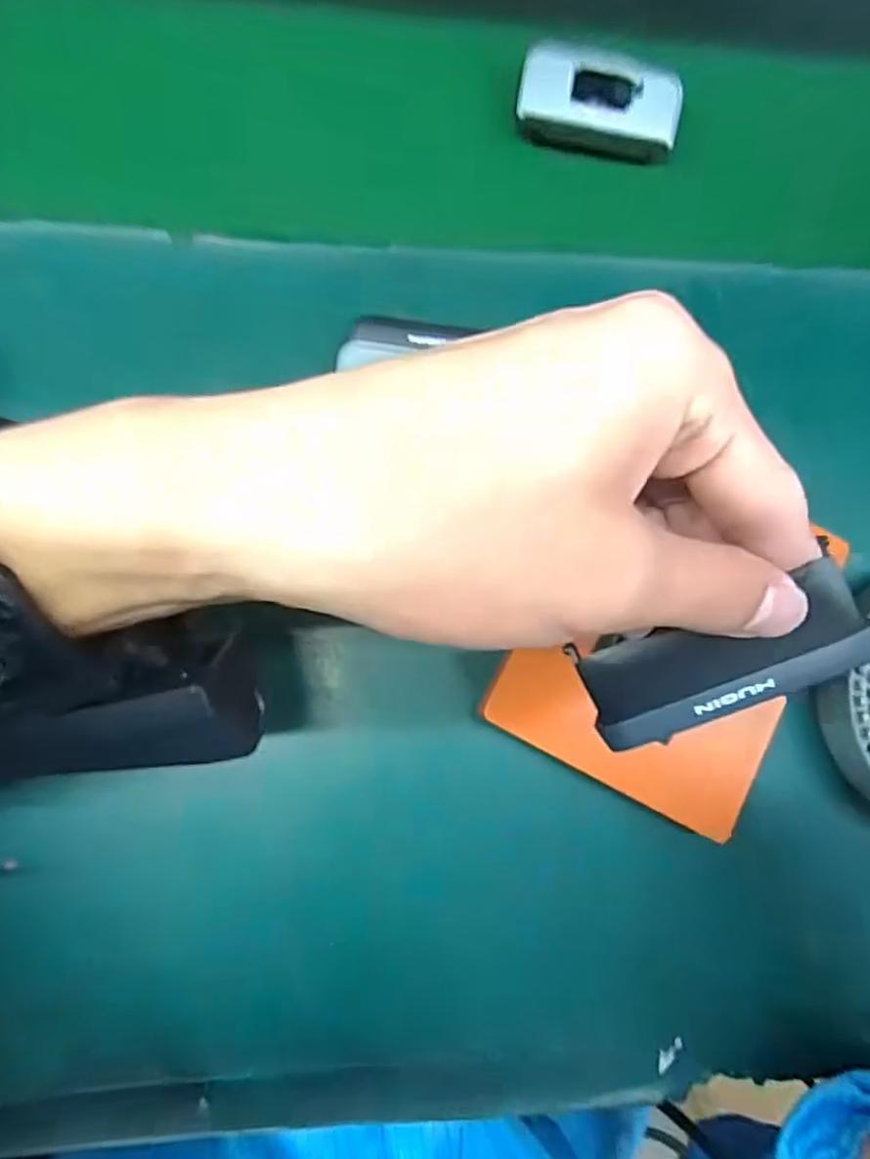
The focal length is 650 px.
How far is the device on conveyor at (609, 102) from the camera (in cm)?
30.4
